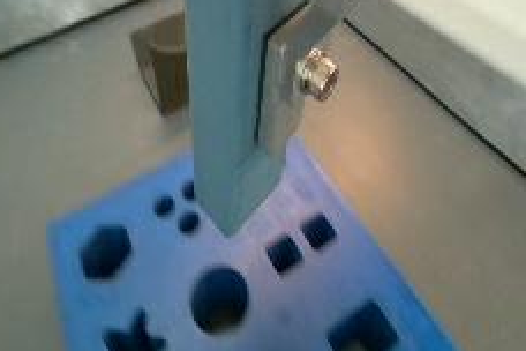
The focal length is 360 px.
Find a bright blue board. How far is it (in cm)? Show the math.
Location: (326, 333)
Edge pixels: (67, 345), (409, 289)
Apparent span = √((409 − 67)² + (345 − 289)²) = 347 px
Physical span ≈ 24.2 cm
Depth = focal length × physical span ÷ apparent span = 360 × 24.2 ÷ 347 = 25.1 cm
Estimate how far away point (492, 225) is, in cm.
33.9
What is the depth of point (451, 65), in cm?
42.2
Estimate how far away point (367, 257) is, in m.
0.272
